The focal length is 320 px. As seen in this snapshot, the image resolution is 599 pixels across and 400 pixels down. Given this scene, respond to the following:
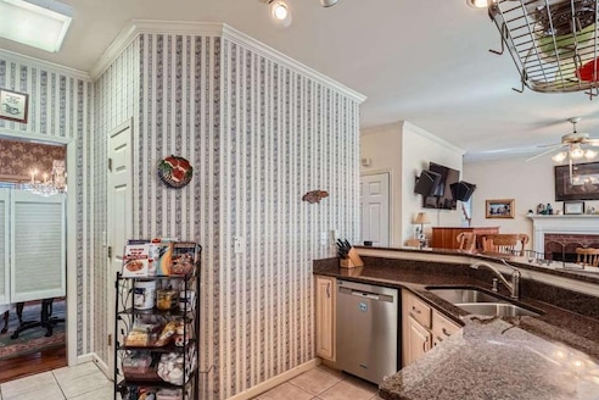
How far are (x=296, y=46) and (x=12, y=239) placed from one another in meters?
3.68

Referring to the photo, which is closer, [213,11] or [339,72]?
[213,11]

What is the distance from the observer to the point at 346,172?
3.30 meters

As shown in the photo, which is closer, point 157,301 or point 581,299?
point 581,299

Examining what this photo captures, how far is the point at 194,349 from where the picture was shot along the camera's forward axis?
6.84ft

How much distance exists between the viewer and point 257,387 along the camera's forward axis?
2.35m

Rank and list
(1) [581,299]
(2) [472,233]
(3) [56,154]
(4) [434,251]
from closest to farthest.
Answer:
1. (1) [581,299]
2. (4) [434,251]
3. (2) [472,233]
4. (3) [56,154]

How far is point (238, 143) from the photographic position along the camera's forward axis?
7.83 ft

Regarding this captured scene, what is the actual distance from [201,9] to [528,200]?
7.27 metres

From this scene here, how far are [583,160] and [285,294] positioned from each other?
262 inches

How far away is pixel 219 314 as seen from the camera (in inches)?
87.1

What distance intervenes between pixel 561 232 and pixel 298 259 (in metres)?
6.32

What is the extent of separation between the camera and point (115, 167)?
8.68ft

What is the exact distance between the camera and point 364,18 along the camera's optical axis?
86.1 inches

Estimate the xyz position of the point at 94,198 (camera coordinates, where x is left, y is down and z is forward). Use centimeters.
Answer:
(192, 0, 310)

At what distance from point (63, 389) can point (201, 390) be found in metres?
1.23

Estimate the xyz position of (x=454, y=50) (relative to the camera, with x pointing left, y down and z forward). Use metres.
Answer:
(-1.25, -1.18, 2.54)

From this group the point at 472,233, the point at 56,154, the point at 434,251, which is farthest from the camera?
the point at 56,154

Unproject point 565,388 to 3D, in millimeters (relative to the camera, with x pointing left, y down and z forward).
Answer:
(-718, 508, 779)

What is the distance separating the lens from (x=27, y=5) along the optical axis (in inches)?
84.6

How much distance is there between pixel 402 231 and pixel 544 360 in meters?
3.47

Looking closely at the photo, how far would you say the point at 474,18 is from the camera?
6.99 ft
